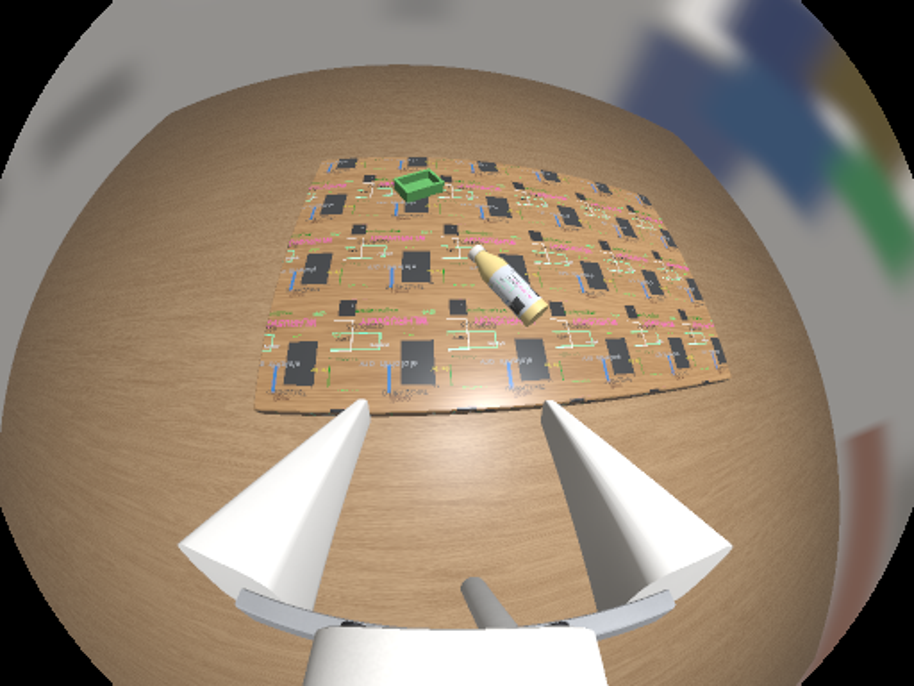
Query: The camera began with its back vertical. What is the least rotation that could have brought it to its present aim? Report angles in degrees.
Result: approx. 64°
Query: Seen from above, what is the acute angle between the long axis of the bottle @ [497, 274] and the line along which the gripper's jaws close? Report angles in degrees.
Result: approx. 51°
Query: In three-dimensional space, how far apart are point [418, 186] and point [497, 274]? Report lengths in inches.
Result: approx. 11.8 in
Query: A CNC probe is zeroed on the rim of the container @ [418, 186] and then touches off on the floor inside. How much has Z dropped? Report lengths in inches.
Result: approx. 0.8 in
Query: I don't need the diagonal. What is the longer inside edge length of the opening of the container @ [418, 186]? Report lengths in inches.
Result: approx. 3.0 in
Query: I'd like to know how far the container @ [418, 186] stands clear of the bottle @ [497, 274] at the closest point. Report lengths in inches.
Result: approx. 7.6 in
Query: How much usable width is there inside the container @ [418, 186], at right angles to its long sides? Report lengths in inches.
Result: approx. 2.0 in
